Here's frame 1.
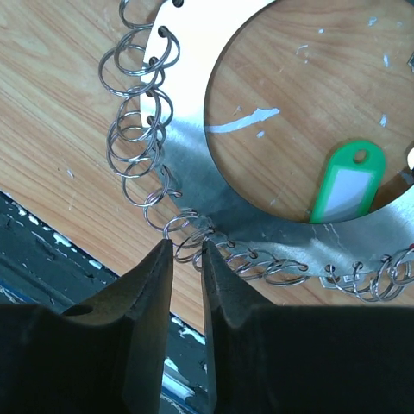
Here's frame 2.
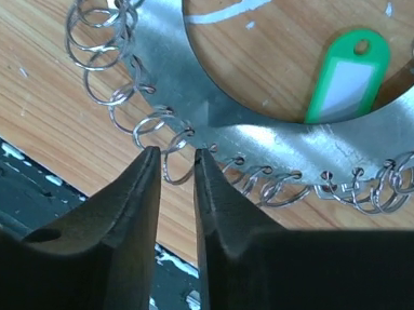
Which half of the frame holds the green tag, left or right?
right

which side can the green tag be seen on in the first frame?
right

